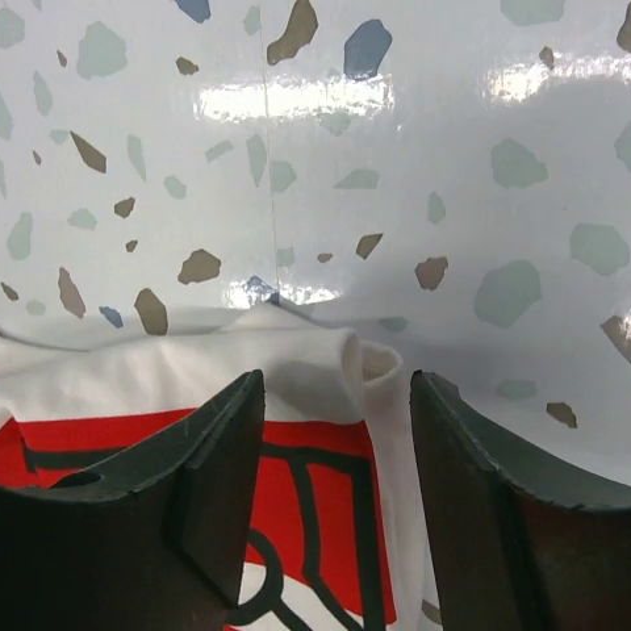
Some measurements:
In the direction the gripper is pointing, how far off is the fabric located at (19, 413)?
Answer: about 0.9 cm
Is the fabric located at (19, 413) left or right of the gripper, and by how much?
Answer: left: 11.2 cm
